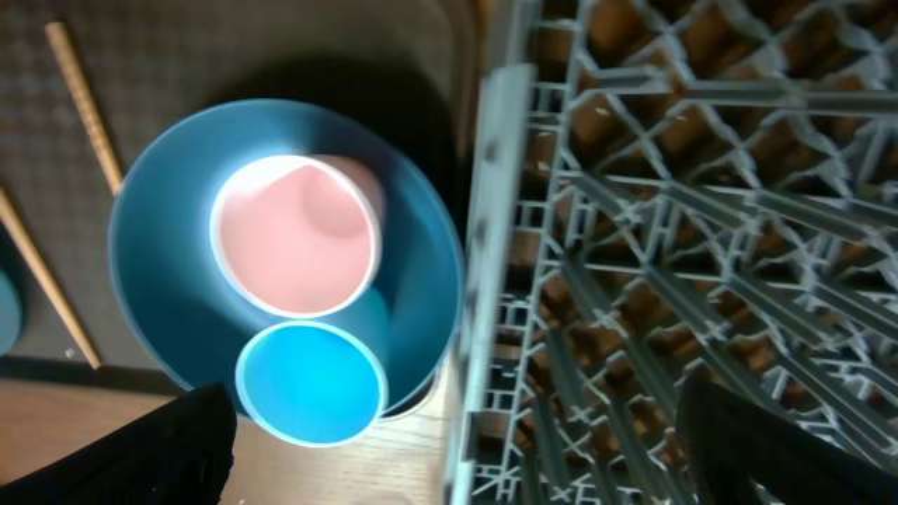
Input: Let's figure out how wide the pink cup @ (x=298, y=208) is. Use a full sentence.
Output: The width of the pink cup @ (x=298, y=208) is 0.077 meters.
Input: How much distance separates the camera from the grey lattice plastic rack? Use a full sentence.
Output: The estimated depth of the grey lattice plastic rack from the camera is 0.280 meters.
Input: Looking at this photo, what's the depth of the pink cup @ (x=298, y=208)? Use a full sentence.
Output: The camera depth at the pink cup @ (x=298, y=208) is 0.274 meters.
